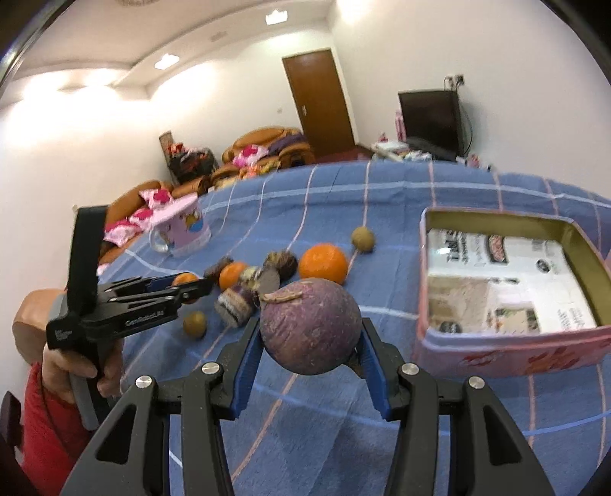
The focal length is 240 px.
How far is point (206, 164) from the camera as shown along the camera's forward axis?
3543 mm

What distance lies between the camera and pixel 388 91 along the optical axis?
6.507 ft

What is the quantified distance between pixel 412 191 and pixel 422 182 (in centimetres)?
1.9

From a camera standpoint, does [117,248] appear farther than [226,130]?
No

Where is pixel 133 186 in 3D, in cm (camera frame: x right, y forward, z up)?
(-278.7, 284.8, 121.4)

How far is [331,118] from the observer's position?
3699 mm

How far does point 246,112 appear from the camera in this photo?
3.476m

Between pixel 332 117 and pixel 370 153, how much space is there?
3.376 ft

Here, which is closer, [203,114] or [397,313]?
[397,313]

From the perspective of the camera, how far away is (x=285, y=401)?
0.471ft

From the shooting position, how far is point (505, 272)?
0.558ft

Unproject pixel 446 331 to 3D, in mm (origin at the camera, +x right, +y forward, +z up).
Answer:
(106, 151, -53)

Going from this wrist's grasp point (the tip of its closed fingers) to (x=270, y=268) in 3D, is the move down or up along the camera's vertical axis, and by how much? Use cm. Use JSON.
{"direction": "up", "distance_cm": 3.1}

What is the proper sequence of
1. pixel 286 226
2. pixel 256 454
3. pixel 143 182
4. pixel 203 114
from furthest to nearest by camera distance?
pixel 203 114, pixel 143 182, pixel 286 226, pixel 256 454

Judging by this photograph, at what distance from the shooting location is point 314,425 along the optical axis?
12.5 centimetres

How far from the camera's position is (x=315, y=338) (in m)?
0.088

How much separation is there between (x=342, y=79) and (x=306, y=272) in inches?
177.65

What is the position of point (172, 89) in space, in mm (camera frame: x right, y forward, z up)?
(-2564, 2957, 3275)

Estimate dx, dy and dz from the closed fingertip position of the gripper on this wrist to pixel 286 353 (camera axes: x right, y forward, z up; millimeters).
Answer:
(-10, -39, -1)

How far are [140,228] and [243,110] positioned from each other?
287.2 cm

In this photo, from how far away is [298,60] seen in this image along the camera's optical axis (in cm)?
299.8

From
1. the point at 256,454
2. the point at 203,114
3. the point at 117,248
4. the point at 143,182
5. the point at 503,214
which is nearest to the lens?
the point at 256,454

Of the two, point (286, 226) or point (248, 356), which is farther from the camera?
point (286, 226)

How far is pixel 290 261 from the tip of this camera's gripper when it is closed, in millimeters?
128

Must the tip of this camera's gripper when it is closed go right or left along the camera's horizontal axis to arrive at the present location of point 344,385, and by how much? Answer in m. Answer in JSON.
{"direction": "right", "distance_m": 0.024}

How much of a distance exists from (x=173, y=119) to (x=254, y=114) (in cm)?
162.8

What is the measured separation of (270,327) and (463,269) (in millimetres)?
195
